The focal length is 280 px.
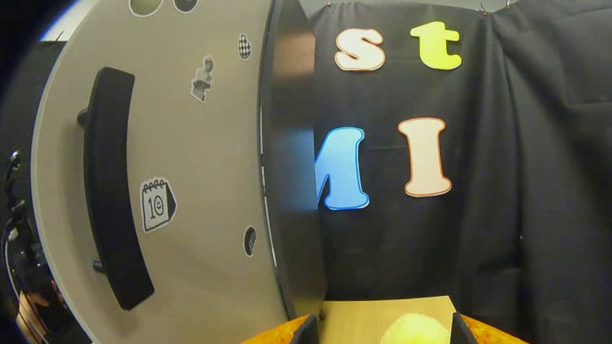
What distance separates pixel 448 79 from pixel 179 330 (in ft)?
3.200

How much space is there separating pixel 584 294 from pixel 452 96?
0.823 meters

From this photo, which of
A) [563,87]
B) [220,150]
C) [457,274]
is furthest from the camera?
[457,274]

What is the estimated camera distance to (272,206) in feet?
1.271

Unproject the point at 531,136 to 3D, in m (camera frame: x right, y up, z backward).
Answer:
(0.641, 0.151, -0.579)

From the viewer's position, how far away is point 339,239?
0.808m

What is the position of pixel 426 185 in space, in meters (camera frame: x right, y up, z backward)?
(0.363, -0.043, -0.757)

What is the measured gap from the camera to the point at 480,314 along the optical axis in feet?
2.084

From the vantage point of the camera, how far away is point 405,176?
778mm

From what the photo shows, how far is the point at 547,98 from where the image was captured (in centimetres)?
53.2

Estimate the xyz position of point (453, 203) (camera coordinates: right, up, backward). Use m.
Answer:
(0.449, -0.104, -0.729)

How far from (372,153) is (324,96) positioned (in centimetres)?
26.7

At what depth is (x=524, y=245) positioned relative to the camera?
576 mm

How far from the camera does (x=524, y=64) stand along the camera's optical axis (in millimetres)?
601

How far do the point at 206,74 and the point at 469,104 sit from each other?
80.3cm

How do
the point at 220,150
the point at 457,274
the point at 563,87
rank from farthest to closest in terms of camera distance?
the point at 457,274 → the point at 563,87 → the point at 220,150

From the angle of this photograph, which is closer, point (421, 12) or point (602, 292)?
point (602, 292)

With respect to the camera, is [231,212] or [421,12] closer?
[231,212]

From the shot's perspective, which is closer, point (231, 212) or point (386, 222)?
point (231, 212)

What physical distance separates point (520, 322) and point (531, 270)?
22.7 centimetres

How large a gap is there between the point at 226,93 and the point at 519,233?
0.854 m

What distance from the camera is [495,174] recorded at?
26.48 inches

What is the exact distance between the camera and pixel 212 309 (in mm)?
218
